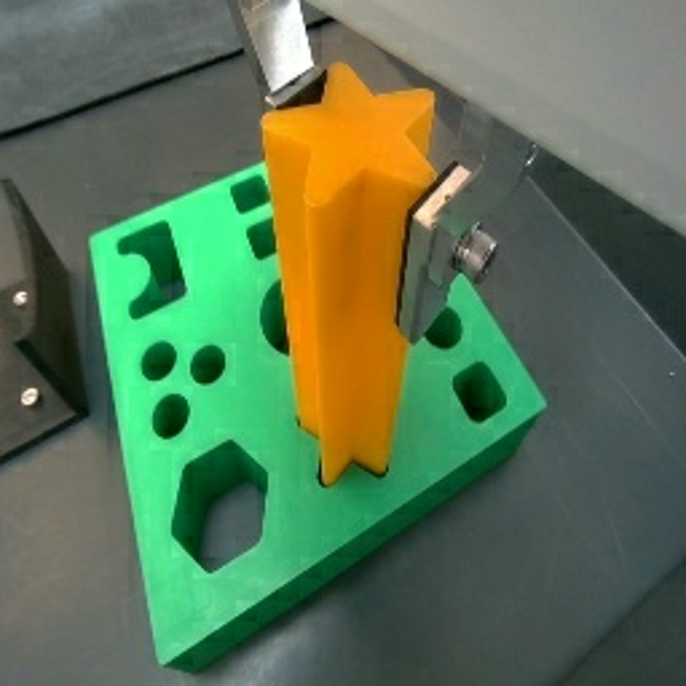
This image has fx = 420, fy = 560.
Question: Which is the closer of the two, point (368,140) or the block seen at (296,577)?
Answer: Point (368,140), I think.

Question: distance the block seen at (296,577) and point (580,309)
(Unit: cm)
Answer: Looks like 27.3 centimetres.

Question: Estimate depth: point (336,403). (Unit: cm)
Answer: Estimated at 17.7 centimetres.

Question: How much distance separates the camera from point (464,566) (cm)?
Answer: Its depth is about 25.4 centimetres.

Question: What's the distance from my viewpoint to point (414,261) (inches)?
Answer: Its depth is about 4.6 inches.

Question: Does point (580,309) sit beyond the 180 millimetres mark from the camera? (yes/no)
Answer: Yes

